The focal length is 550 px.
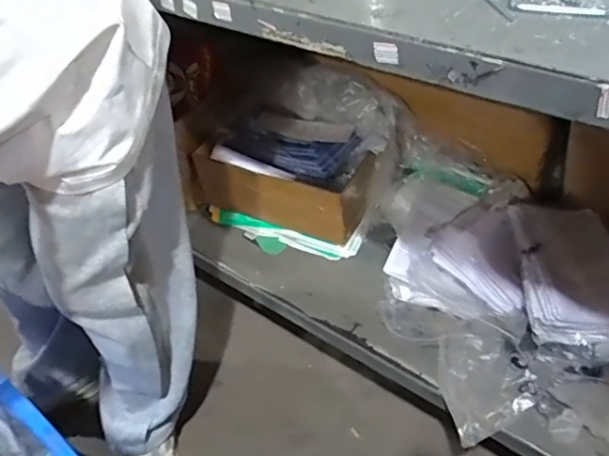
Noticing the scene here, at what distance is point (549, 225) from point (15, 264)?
0.853 m

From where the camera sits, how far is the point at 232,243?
1.111m

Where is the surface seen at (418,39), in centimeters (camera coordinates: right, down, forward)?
(10.5, -17.3, 48.6)

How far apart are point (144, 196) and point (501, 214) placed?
58.0 cm

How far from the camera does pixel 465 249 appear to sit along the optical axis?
889mm

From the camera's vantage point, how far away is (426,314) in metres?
0.939

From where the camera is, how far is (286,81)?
1.103m

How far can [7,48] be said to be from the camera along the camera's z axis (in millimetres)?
509

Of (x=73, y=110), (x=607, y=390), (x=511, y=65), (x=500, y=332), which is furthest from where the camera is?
(x=500, y=332)

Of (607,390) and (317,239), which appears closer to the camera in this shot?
(607,390)

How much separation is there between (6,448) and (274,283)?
509 millimetres

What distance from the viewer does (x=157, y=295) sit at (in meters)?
0.861

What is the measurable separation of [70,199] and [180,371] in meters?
0.424

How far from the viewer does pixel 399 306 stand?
3.133ft

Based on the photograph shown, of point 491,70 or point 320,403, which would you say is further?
point 320,403

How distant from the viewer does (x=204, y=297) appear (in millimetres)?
1229

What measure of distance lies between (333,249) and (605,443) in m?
0.535

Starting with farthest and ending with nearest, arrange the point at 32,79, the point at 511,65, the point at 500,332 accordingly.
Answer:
the point at 500,332, the point at 32,79, the point at 511,65

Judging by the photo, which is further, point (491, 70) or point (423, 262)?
point (423, 262)

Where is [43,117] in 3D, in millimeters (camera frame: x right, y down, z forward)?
(-267, -114, 560)

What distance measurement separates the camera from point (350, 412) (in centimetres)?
105.4

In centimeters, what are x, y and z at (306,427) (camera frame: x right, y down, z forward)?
(0.5, 35.5, 102.4)

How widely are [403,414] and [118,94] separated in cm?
77.0
